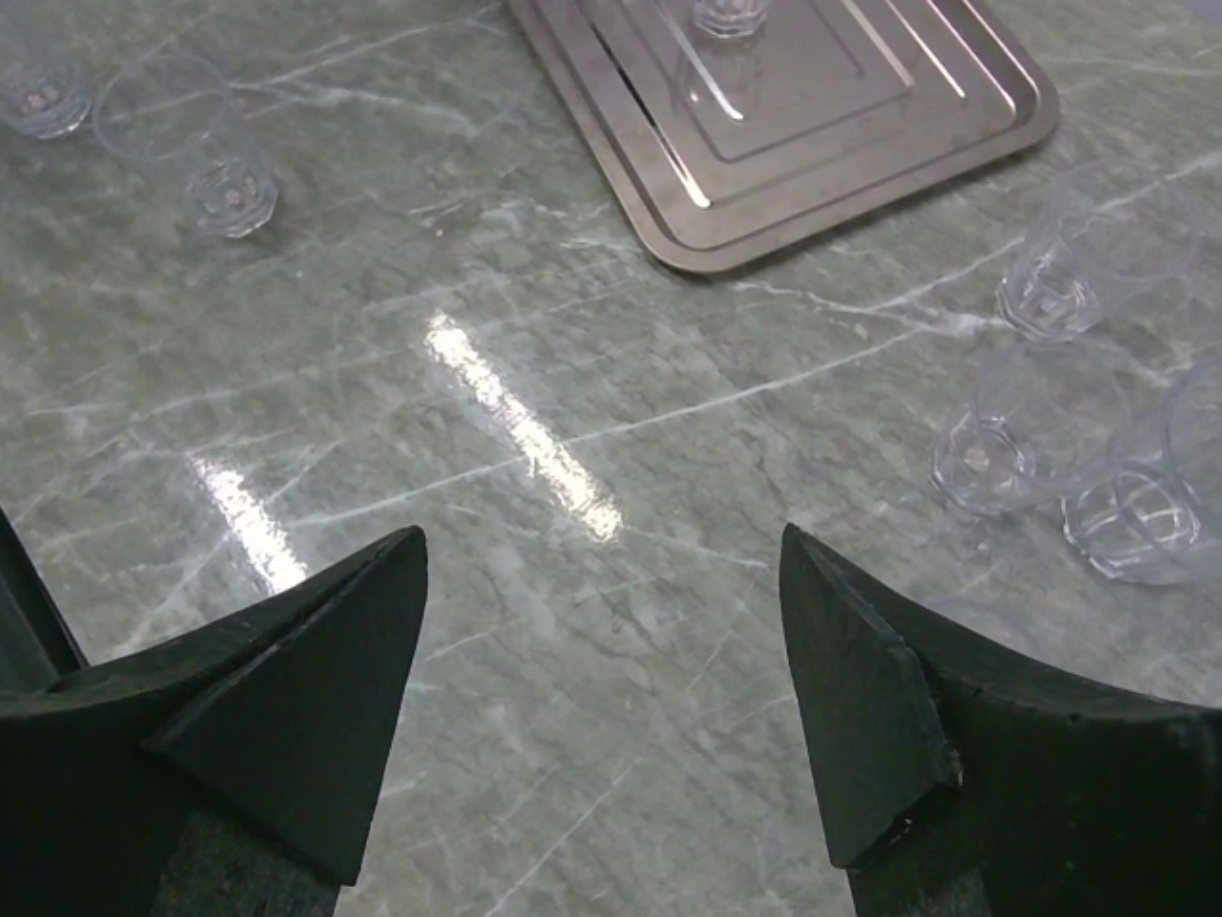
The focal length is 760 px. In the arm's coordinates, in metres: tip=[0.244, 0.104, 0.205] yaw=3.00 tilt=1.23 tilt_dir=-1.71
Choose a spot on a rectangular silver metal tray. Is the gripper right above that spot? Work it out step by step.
Rectangular silver metal tray: at (736, 148)
Spot straight below the gripper: (621, 651)
Gap right in the image ≈ 0.065 m
Gap up in the image ≈ 0.277 m
Image right, in the arm's axes = (cos(yaw), sin(yaw)) = (cos(3.00), sin(3.00)) = (-0.990, 0.141)
Image up, in the arm's axes = (-sin(yaw), cos(yaw)) = (-0.141, -0.990)
Move = gap right · image right + gap up · image up = 0.065 · (-0.990, 0.141) + 0.277 · (-0.141, -0.990) = (-0.103, -0.265) m
New position = tip + move = (0.244, 0.104) + (-0.103, -0.265) = (0.141, -0.161) m
Distance to move = √((-0.103)² + (-0.265)²) = 0.284 m
Lined up (within 0.02 m)? 0.284 ≥ 0.02, so no
